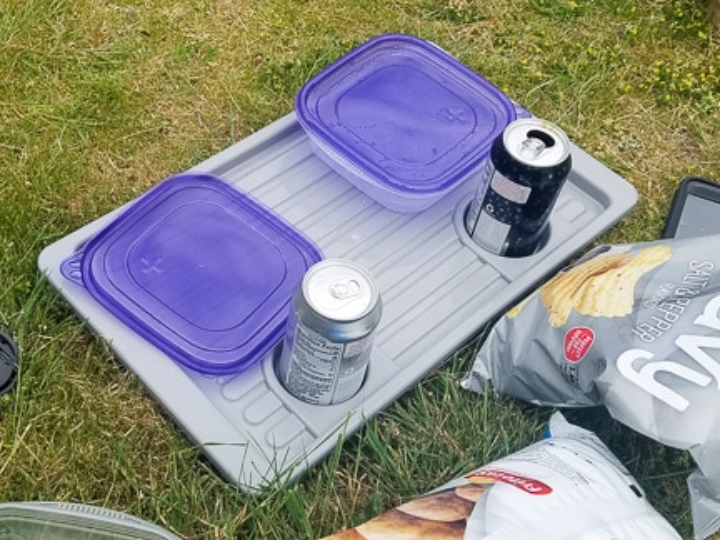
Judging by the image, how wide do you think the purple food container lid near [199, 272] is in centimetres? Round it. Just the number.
16
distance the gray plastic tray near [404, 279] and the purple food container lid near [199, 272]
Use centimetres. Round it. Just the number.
16
